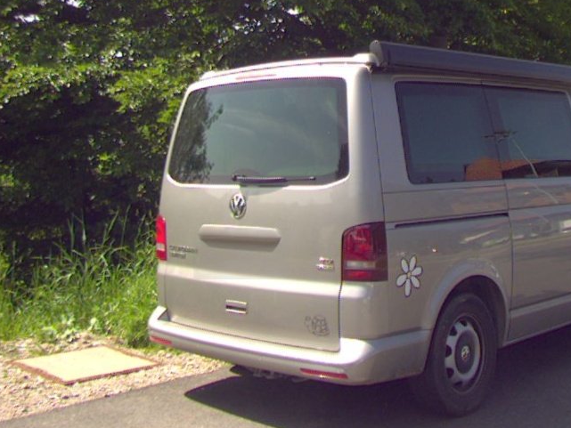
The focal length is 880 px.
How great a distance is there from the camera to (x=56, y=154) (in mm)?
11871

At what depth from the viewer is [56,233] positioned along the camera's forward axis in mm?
13125

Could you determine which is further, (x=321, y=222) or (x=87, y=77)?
(x=87, y=77)

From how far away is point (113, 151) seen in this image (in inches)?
375

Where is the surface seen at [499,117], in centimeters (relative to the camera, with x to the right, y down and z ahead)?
(132, -57, 539)

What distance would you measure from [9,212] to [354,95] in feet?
31.4

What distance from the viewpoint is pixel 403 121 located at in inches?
184

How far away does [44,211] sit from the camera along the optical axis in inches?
516

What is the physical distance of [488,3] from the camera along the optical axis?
1072 centimetres

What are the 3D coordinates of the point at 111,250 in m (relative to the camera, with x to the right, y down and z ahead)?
(-1.48, 0.29, 7.63)

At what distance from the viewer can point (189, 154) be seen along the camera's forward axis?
5.34 metres

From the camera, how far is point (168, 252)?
550cm

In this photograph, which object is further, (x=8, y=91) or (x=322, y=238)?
(x=8, y=91)

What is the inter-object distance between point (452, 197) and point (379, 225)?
571 millimetres

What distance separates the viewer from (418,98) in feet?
15.8

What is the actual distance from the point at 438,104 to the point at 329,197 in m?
0.95

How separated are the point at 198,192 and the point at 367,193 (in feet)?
3.92

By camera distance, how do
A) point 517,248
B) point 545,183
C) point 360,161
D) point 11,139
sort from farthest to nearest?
point 11,139, point 545,183, point 517,248, point 360,161

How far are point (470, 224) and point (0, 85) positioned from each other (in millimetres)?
6444

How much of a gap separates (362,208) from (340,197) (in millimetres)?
123

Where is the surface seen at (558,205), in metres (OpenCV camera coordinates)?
(1.78, -0.05, 5.74)

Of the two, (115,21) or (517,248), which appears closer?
(517,248)

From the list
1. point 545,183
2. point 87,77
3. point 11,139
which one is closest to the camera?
point 545,183
